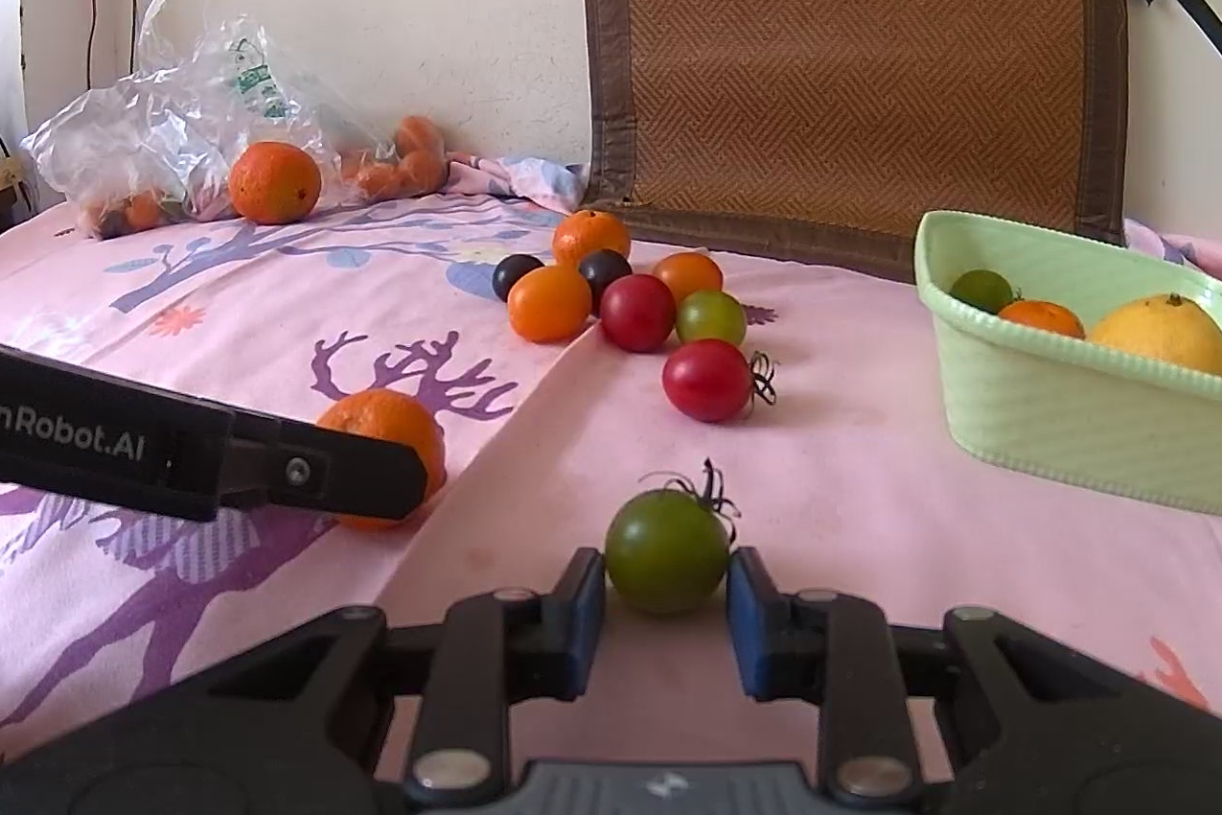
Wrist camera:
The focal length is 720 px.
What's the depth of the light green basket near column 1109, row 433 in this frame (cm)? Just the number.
18.9

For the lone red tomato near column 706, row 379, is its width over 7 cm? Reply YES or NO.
NO.

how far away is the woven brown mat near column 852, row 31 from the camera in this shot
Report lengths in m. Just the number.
0.420

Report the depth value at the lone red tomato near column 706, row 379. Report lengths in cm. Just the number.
22.7

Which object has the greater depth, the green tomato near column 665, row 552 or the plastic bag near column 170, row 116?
plastic bag

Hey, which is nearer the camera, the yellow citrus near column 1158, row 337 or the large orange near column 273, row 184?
yellow citrus

